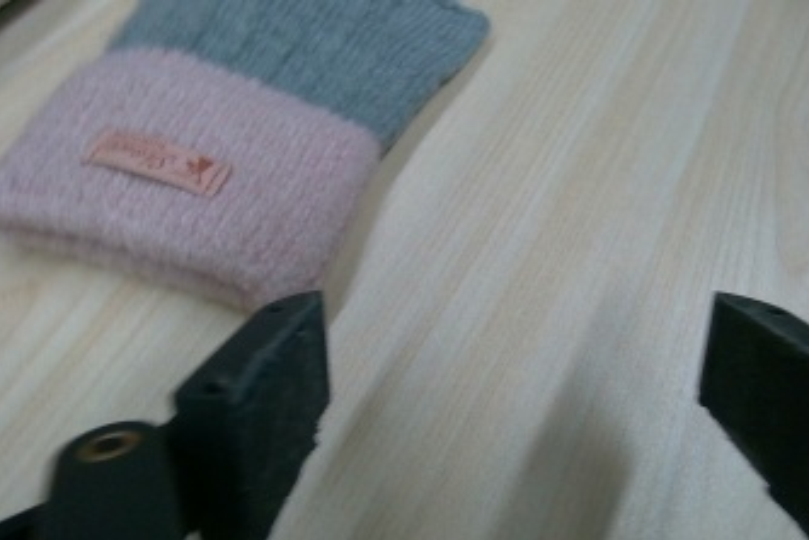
After turning this image 90 degrees to the right, is the small pink label at pixel column 139, row 153 in the bottom or top half?
top

Which would need a bigger patch of clear table to be put down, the small pink label at pixel column 139, row 153 or the thick pink cuff at pixel column 236, row 236?
the thick pink cuff

Which way should the small pink label at pixel column 139, row 153 slide to reach the farther side edge of the photo, right or left?
right

To drag a selection box from the center of the thick pink cuff at pixel column 236, row 236 to the center of the small pink label at pixel column 139, row 153 in top-origin pixel coordinates, would the y displacement be positive or negative?
negative

Is the thick pink cuff at pixel column 236, row 236 less likely than the small pink label at pixel column 139, row 153 to fit entirely within the robot hand?
yes

